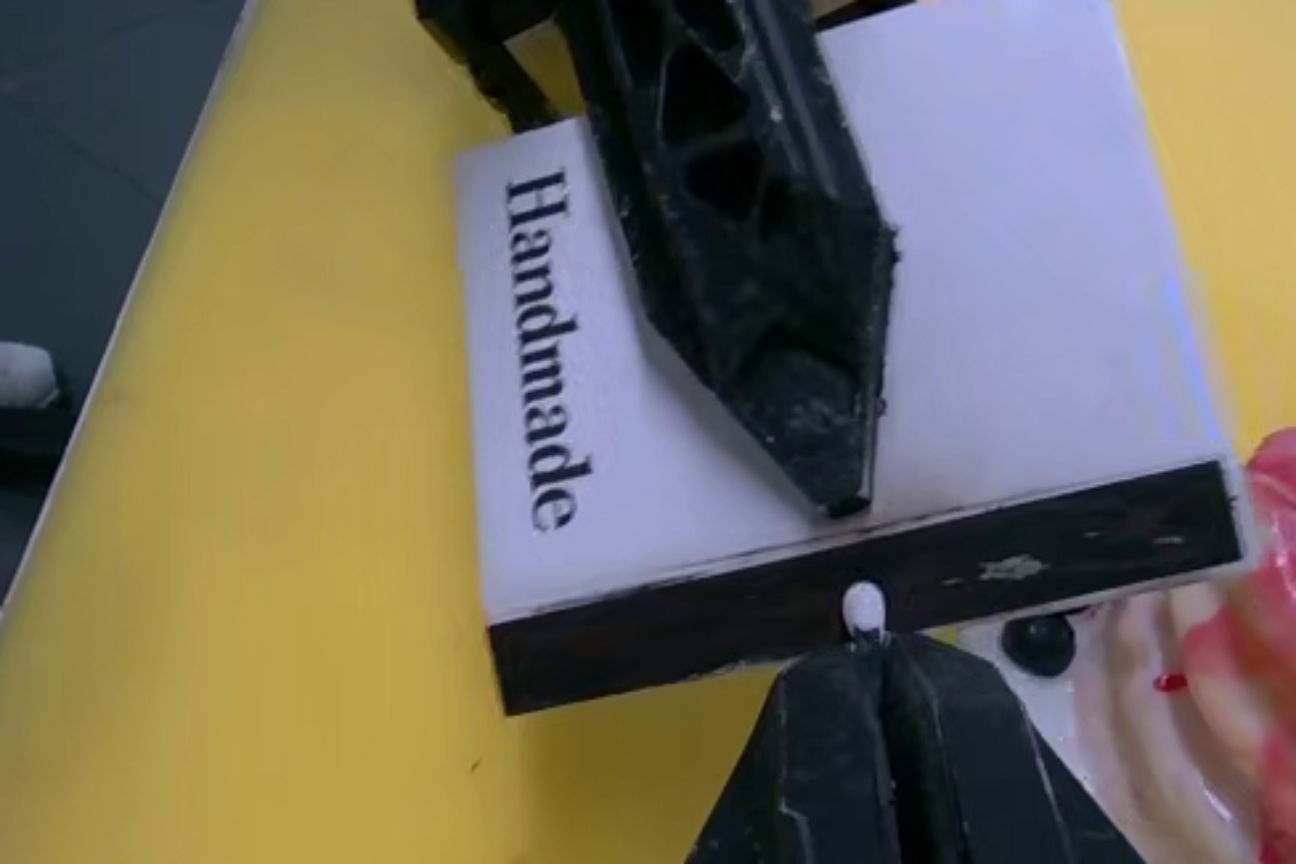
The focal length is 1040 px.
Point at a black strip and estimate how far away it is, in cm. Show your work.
Position in the image: (1162, 526)
Opposite edges: (498, 673), (1230, 510)
Apparent span = √((1230 - 498)² + (673 - 510)²) = 750 px
True span ≈ 8.0 cm
Distance = focal length × true span / apparent span = 1040 × 8.0 / 750 = 11.1 cm
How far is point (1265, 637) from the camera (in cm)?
15.2
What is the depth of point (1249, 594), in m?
0.16
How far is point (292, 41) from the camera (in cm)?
23.9
